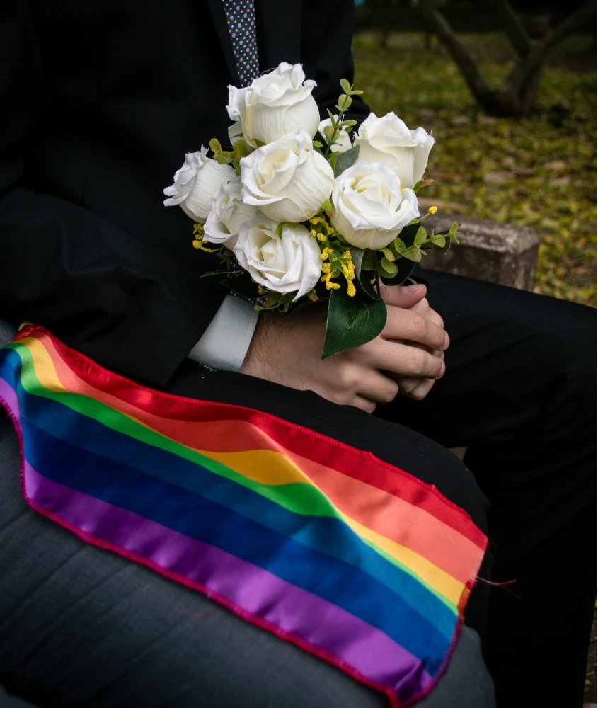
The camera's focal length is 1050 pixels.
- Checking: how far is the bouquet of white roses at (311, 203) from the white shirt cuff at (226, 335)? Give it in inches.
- 6.9 inches
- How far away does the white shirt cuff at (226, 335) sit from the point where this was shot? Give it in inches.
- 37.2 inches
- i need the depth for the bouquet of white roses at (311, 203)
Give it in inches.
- 32.4 inches
